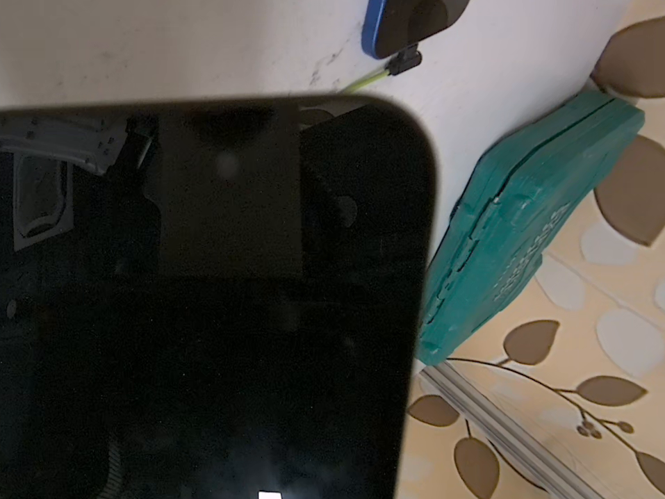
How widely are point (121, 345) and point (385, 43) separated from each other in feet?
0.681

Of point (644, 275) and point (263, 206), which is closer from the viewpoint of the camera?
point (263, 206)

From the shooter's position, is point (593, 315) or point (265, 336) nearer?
point (265, 336)

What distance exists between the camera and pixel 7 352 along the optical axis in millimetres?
62

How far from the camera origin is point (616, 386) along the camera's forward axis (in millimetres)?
711

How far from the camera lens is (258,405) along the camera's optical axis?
0.074 m

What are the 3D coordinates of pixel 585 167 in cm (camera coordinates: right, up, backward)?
(19.7, 5.9, -47.1)

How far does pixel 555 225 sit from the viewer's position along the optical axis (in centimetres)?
53.3

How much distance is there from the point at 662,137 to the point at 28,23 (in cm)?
57.5

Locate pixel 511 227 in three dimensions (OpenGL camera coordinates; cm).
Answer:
(13.6, 1.4, -44.2)

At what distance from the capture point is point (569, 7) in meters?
0.398

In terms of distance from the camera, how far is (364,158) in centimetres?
7.1

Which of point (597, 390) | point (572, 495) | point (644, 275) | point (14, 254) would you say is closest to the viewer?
point (14, 254)

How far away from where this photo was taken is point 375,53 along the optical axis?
0.238 metres

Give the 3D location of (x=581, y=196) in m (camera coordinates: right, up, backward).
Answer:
(0.224, 0.043, -0.540)

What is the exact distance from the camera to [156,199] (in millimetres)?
65

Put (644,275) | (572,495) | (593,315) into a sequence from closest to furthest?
(644,275)
(593,315)
(572,495)

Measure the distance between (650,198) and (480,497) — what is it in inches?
18.99

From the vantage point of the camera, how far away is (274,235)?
0.231ft

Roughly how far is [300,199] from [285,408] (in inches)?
1.25
